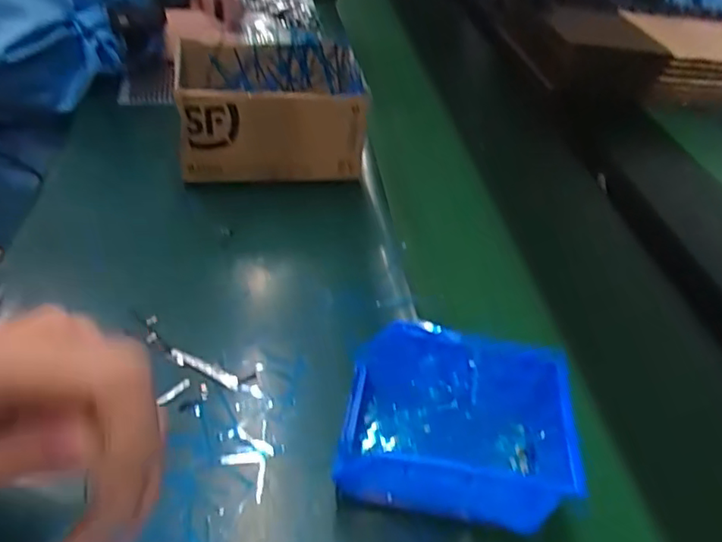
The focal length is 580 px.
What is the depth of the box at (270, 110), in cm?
66.7
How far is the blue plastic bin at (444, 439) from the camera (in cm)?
38.2
